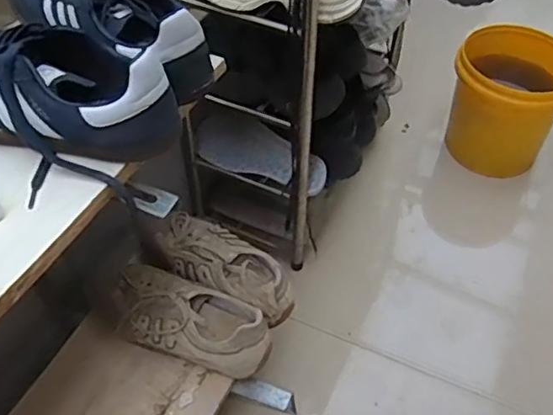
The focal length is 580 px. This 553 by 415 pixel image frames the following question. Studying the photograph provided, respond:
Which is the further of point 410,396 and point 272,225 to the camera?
point 272,225

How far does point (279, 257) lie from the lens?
1.13 meters

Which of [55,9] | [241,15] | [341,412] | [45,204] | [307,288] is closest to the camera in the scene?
[45,204]

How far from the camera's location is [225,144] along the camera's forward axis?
1.06 meters

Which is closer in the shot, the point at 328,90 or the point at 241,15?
the point at 241,15

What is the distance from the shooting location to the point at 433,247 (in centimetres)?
157.5

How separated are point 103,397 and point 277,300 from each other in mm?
258

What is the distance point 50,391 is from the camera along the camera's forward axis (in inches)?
32.24

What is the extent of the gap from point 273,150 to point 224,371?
391 mm

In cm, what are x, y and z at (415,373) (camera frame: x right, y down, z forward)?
(24.3, 28.6, 99.4)

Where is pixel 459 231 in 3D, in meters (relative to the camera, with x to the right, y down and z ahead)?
(0.501, 0.065, 1.527)

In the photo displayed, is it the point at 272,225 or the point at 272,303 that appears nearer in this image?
the point at 272,303

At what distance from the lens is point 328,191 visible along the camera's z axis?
1174 millimetres

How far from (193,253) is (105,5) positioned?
39.0cm

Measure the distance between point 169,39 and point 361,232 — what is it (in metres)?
0.77

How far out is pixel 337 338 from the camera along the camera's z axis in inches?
40.72

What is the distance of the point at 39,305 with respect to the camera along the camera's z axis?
2.811ft

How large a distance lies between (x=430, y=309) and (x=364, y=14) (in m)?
0.56

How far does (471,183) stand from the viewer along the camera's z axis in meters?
1.48

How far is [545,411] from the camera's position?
0.94m

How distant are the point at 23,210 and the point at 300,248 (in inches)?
25.72

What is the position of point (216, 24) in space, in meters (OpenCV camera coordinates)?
(-0.085, -0.273, 0.864)

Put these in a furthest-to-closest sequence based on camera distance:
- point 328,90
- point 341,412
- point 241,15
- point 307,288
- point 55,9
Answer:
point 307,288 > point 341,412 > point 328,90 > point 241,15 > point 55,9
